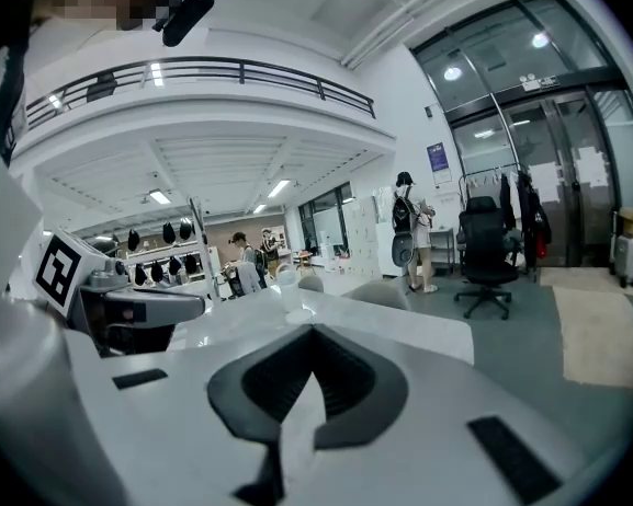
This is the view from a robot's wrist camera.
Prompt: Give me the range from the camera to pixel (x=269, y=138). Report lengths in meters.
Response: I'd say 2.109 meters.

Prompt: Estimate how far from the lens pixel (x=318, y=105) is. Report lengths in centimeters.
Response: It's roughly 165.9 centimeters from the lens.

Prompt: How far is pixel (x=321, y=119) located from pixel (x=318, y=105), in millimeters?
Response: That's roughly 192 millimeters.

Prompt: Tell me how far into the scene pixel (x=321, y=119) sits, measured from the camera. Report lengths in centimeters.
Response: 179.9 centimeters.

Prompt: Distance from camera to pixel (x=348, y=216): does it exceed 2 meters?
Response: Yes

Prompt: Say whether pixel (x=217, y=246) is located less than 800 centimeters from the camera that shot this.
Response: Yes

